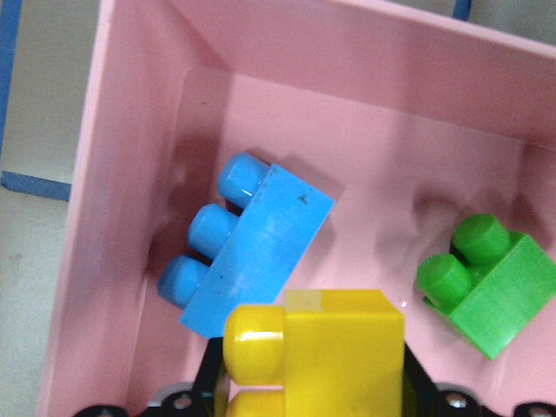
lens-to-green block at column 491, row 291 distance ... 22cm.
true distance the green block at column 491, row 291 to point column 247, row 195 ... 14cm.
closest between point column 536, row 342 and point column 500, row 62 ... Point column 500, row 62.
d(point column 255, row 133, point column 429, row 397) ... 16cm.
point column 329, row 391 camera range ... 13cm.
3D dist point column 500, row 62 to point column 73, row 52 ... 21cm.
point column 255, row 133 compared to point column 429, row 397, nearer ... Point column 429, row 397.
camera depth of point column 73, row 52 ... 22cm.
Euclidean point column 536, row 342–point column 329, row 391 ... 20cm.
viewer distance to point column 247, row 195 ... 21cm.
